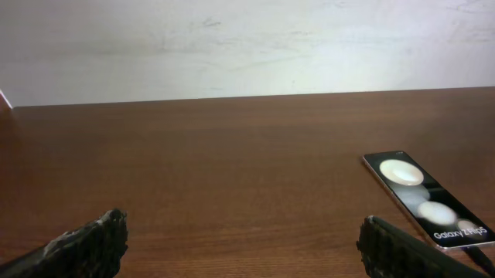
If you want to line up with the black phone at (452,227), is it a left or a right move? Right, no doubt.
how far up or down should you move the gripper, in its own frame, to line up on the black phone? 5.5 inches down relative to the gripper axis.
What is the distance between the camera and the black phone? 11.0 inches from the camera.
